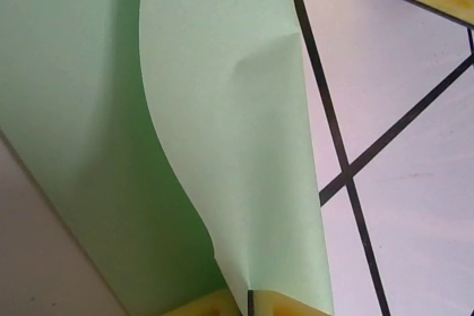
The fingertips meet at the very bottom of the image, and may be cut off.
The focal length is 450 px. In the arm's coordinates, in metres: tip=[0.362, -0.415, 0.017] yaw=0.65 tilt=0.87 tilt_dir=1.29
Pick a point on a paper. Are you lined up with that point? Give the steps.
Paper: pixel (222, 61)
Where the gripper would land if it went straight down: (230, 306)
Error right in the image ≈ -0.006 m
Error up in the image ≈ 0.053 m
Image right, in the arm's axes = (cos(yaw), sin(yaw)) = (cos(0.65), sin(0.65)) = (0.796, 0.605)
Image up, in the arm's axes = (-sin(yaw), cos(yaw)) = (-0.605, 0.796)
Move = error right · image right + error up · image up = -0.006 · (0.796, 0.605) + 0.053 · (-0.605, 0.796) = (-0.037, 0.039) m
New position = tip + move = (0.362, -0.415) + (-0.037, 0.039) = (0.325, -0.376) m
Distance to move = √((-0.037)² + 0.039²) = 0.054 m
Lined up (within 0.02 m)? 0.054 ≥ 0.02, so no
